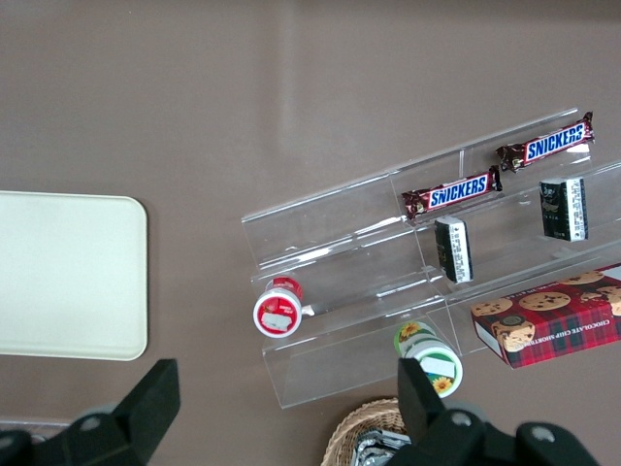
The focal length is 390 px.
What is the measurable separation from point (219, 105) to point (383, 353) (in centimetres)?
42.4

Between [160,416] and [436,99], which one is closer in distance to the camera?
[160,416]

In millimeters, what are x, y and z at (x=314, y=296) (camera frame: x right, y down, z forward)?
(-2, 103, 594)

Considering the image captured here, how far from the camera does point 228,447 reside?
0.631 m

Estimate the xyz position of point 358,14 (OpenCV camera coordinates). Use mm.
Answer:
(60, -310, 555)

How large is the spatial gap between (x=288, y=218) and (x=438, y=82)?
296 millimetres

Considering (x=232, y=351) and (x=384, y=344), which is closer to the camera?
(x=384, y=344)

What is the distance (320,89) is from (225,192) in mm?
208

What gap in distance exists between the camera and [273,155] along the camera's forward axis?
577mm

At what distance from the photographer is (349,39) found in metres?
0.558

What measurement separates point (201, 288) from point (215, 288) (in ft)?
0.074

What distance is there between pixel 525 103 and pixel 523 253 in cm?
21.9

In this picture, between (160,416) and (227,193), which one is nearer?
(160,416)

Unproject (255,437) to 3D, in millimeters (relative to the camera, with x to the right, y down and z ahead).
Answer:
(-98, 336, 627)

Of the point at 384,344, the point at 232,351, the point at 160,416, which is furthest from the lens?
the point at 232,351

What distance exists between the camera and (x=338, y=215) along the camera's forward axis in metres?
0.581

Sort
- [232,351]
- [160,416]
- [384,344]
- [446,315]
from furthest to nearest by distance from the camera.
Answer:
[232,351] → [384,344] → [446,315] → [160,416]

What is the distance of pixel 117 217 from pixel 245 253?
20.2cm

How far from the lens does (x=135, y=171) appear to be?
58.7cm

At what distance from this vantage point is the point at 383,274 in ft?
1.934

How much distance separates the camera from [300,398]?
48.8cm

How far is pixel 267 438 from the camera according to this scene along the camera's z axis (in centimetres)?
62.7

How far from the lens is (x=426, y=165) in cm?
57.0
